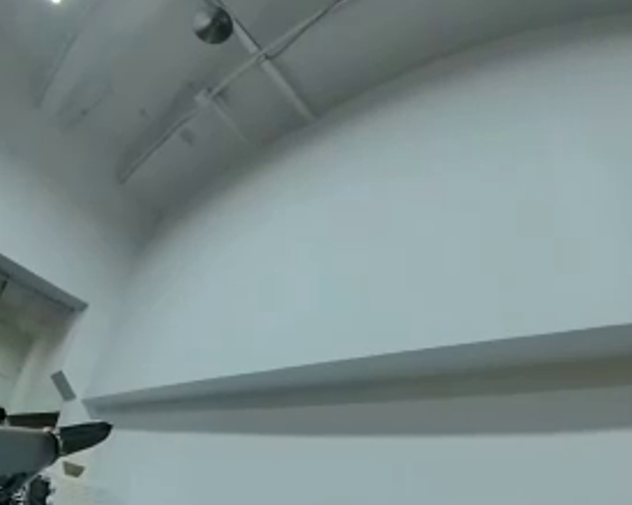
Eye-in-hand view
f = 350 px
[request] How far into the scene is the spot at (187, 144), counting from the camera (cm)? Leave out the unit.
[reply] 241.6
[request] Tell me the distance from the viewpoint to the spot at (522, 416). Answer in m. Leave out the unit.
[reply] 0.592
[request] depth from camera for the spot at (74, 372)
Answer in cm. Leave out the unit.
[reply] 200.9
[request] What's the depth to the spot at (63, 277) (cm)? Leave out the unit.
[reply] 226.2
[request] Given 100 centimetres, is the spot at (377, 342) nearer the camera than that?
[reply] yep
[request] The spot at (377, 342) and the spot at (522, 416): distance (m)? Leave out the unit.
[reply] 0.366
